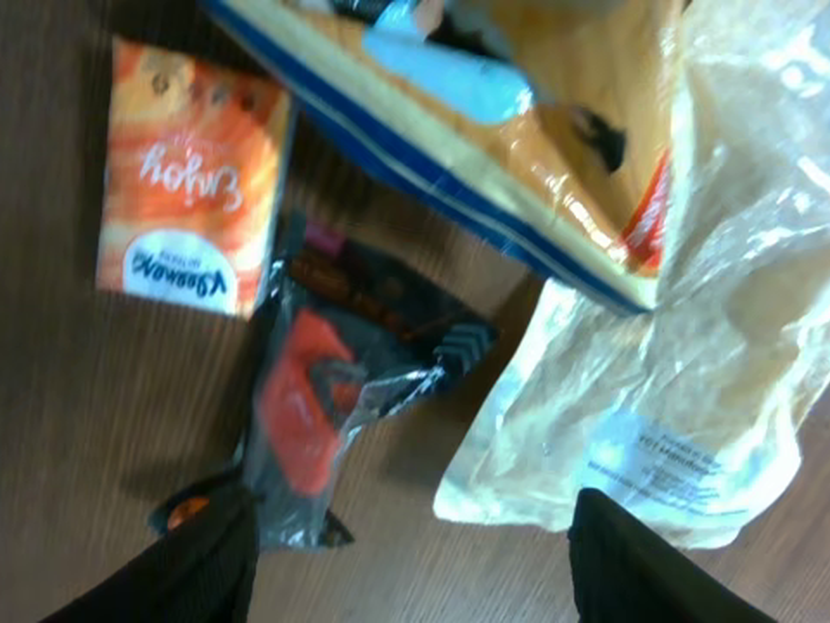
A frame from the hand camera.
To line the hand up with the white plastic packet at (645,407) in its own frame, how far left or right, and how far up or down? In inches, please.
Shift 4 in to the right and 2 in down.

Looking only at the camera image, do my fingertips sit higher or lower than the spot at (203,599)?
In the camera image, the fingertips appear higher than the spot at (203,599).

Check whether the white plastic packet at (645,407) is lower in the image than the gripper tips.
No.

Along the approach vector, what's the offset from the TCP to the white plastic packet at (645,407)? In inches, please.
Around 4 in to go.

